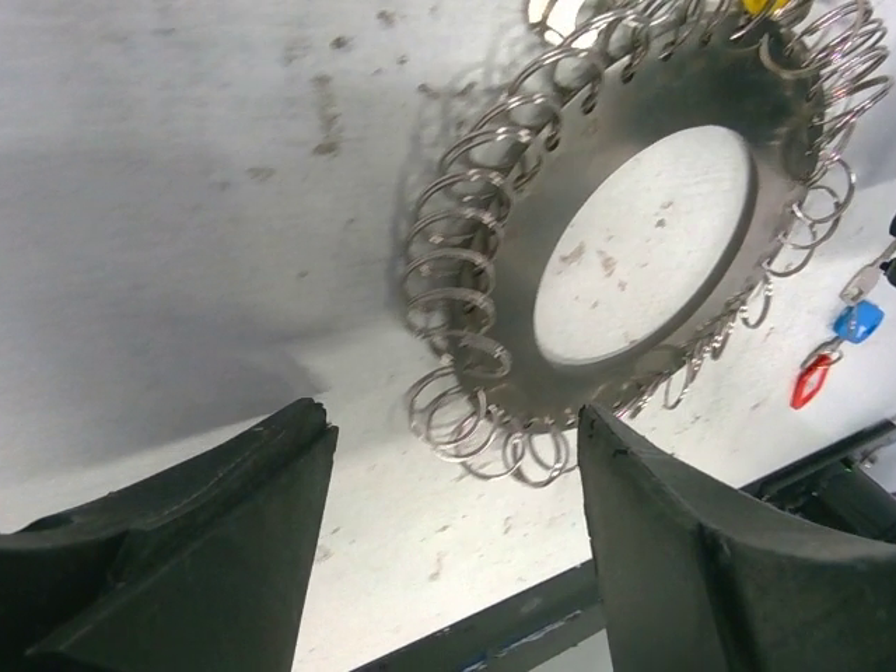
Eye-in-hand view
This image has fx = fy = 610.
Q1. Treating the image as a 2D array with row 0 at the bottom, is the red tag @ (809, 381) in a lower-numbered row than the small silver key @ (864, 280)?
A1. yes

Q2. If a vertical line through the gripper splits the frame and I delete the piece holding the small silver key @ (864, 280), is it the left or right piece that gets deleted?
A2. right

